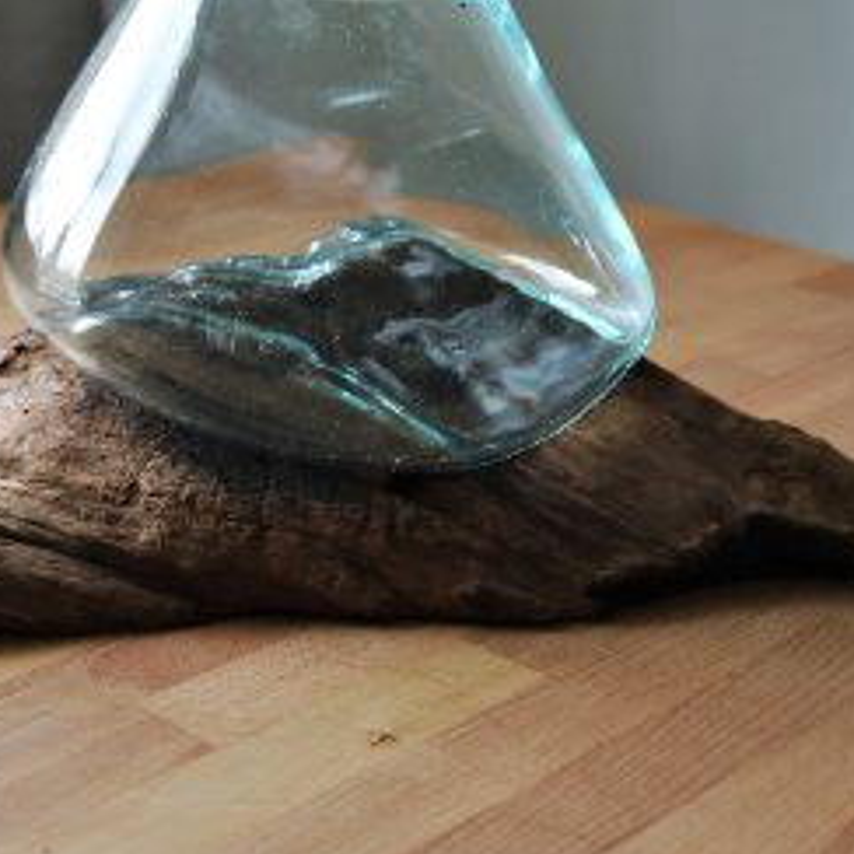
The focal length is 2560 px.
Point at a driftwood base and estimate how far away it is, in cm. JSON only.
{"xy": [299, 533], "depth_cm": 77.2}
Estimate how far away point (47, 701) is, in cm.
72.4
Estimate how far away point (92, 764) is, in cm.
69.3
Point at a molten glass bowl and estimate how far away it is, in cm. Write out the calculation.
Pixel: (327, 211)
Edges: (61, 113), (649, 330)
Size in pixels = √((649 - 61)² + (330 - 113)²) = 627 px
Actual size ≈ 19.0 cm
Distance from the camera = focal length · actual size / size in pixels = 2560 · 19.0 / 627 = 77.6 cm
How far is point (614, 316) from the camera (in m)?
0.789
